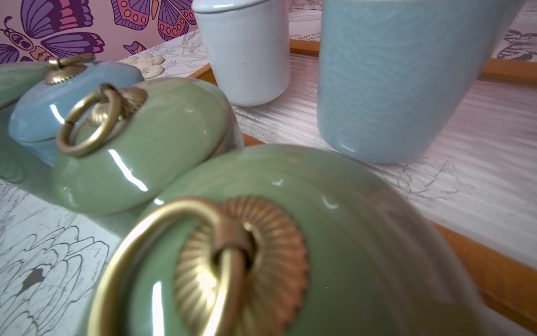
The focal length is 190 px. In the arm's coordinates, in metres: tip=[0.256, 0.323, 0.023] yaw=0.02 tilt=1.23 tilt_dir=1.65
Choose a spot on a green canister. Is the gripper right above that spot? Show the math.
Green canister: pixel (355, 258)
Where the gripper would land: (268, 280)
Gap right in the picture ≈ 0.031 m
Gap up in the picture ≈ -0.012 m (measured parallel to the ground, though from here the point appears above the landing spot)
Picture right, in the arm's axes = (cos(yaw), sin(yaw)) = (cos(0.02), sin(0.02)) = (1.000, 0.020)
Picture up, in the arm's axes = (-sin(yaw), cos(yaw)) = (-0.020, 1.000)
Move = gap right × picture right + gap up × picture up = 0.031 × (1.000, 0.020) + (-0.012) × (-0.020, 1.000) = (0.031, -0.011) m
Target = tip + move = (0.256, 0.323) + (0.031, -0.011) = (0.287, 0.312) m
Distance to move = √(0.031² + (-0.011)²) = 0.033 m
Lined up (within 0.02 m)? 0.033 ≥ 0.02, so no
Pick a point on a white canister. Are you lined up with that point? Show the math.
White canister: pixel (243, 27)
Where the gripper would land: (268, 280)
Gap right in the picture ≈ -0.005 m
Gap up in the picture ≈ 0.128 m
Picture right, in the arm's axes = (cos(yaw), sin(yaw)) = (cos(0.02), sin(0.02)) = (1.000, 0.020)
Picture up, in the arm's axes = (-sin(yaw), cos(yaw)) = (-0.020, 1.000)
Move = gap right × picture right + gap up × picture up = -0.005 × (1.000, 0.020) + 0.128 × (-0.020, 1.000) = (-0.008, 0.128) m
Target = tip + move = (0.256, 0.323) + (-0.008, 0.128) = (0.248, 0.451) m
Distance to move = √((-0.008)² + 0.128²) = 0.128 m
Lined up (within 0.02 m)? 0.128 ≥ 0.02, so no
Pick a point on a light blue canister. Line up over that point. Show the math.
Light blue canister: pixel (42, 109)
Where the gripper would land: (268, 280)
Gap right in the picture ≈ -0.105 m
Gap up in the picture ≈ 0.055 m
Picture right, in the arm's axes = (cos(yaw), sin(yaw)) = (cos(0.02), sin(0.02)) = (1.000, 0.020)
Picture up, in the arm's axes = (-sin(yaw), cos(yaw)) = (-0.020, 1.000)
Move = gap right × picture right + gap up × picture up = -0.105 × (1.000, 0.020) + 0.055 × (-0.020, 1.000) = (-0.106, 0.053) m
Target = tip + move = (0.256, 0.323) + (-0.106, 0.053) = (0.150, 0.376) m
Distance to move = √((-0.106)² + 0.053²) = 0.119 m
Already lined up (within 0.02 m)? 0.119 ≥ 0.02, so no
